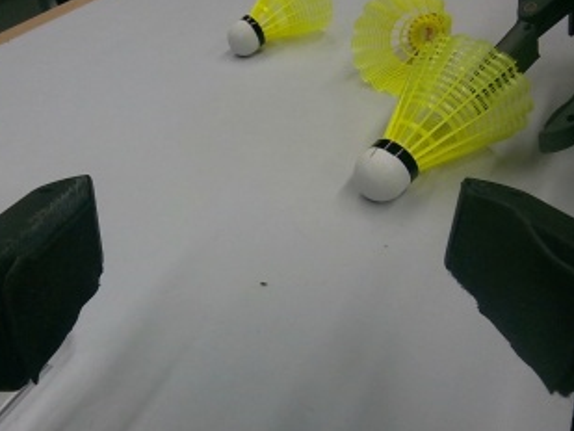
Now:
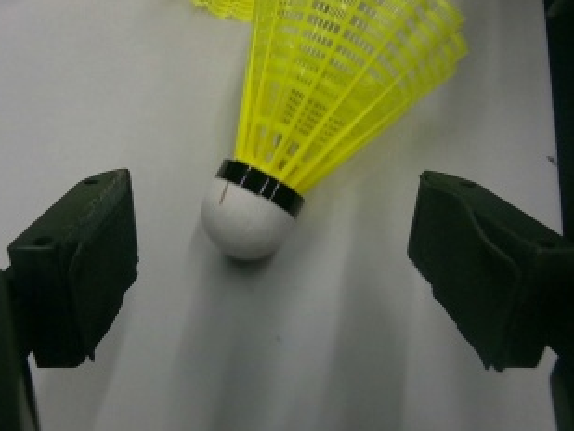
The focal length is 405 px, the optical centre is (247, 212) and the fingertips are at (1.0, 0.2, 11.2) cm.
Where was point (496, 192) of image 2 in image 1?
[553, 204]
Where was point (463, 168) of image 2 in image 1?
[528, 188]
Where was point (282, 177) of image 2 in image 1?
[410, 151]
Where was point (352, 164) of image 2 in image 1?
[450, 172]
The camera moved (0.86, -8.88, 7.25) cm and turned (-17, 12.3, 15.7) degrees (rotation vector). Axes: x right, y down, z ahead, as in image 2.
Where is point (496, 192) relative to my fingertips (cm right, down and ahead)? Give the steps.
In image 1: (553, 204)
Lens distortion: small
With the camera's turn undone = (553, 204) rotated by (17, -12.3, -15.7) degrees = (423, 20)
Shift in y = 20 - 192 = -172 px
Pixels from centre = 20 - 212 = -192 px
Depth = (focal length × move down - pixels from centre × move ahead) / shift = (405 × (-8.88) - (-192) × 7.25) / (-172) = (-3596.4 - (-1392)) / (-172) = -2204.4 / (-172) = 12.8 cm
Right of the camera = (x - centre x) × depth / focal length = (496 - 247) × 12.8 / 405 = 7.9 cm
Down from the camera = (y - centre y) × depth / focal length = (192 - 212) × 12.8 / 405 = -0.6 cm
Offset = (right, down, depth) - fingertips = (7.9, -0.6, 12.8) - (1.0, 0.2, 11.2) = (6.9, -0.8, 1.6) cm
Between the fingers? no
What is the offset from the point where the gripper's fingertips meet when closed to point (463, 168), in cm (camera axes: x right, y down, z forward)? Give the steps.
In image 1: (528, 188)
Lens distortion: small
With the camera's turn undone = (528, 188) rotated by (17, -12.3, -15.7) degrees = (401, 9)
Shift in y = 9 - 168 = -159 px
Pixels from centre = 9 - 212 = -203 px
Depth = (focal length × move down - pixels from centre × move ahead) / shift = (405 × (-8.88) - (-203) × 7.25) / (-159) = (-3596.4 - (-1471.75)) / (-159) = -2124.65 / (-159) = 13.4 cm
Right of the camera = (x - centre x) × depth / focal length = (463 - 247) × 13.4 / 405 = 7.1 cm
Down from the camera = (y - centre y) × depth / focal length = (168 - 212) × 13.4 / 405 = -1.5 cm
Offset = (right, down, depth) - fingertips = (7.1, -1.5, 13.4) - (1.0, 0.2, 11.2) = (6.1, -1.7, 2.2) cm
Between the fingers? no
